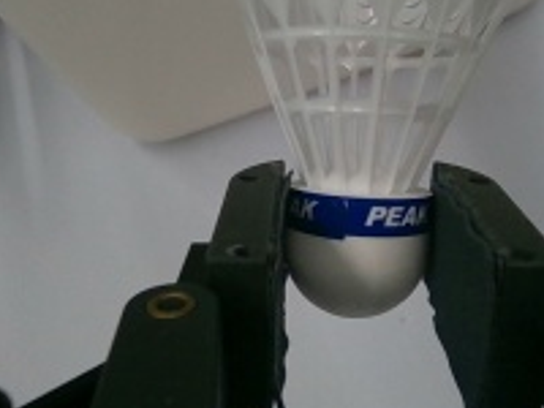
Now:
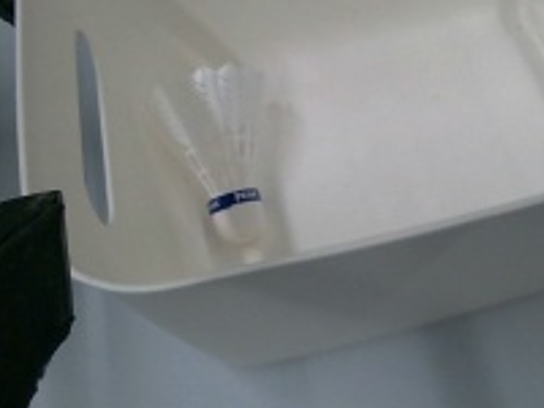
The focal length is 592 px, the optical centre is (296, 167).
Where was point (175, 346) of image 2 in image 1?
[99, 144]
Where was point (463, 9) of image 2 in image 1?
out of view
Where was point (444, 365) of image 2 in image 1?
hidden
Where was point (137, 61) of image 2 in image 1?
out of view
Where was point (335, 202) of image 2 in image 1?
hidden
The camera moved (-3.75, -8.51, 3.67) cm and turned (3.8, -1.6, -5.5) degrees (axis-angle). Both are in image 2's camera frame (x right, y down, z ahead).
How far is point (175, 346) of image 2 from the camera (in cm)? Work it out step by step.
In image 1: (99, 144)
Lens distortion: small
Without the rotation = (99, 144) rotated by (-3.8, 1.6, 5.5) degrees = (119, 165)
Disparity in y = 165 − 346 = -181 px
Pixels from centre = 165 − 167 = -2 px
Depth = (focal length × move down − pixels from centre × move ahead) / disparity = (592 × (-8.51) − (-2) × 3.67) / (-181) = (-5037.92 − (-7.34)) / (-181) = -5030.58 / (-181) = 27.8 cm
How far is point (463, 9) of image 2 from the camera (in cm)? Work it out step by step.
In image 1: out of view, so can't triangulate
Estimated depth ≈ 34.1 cm
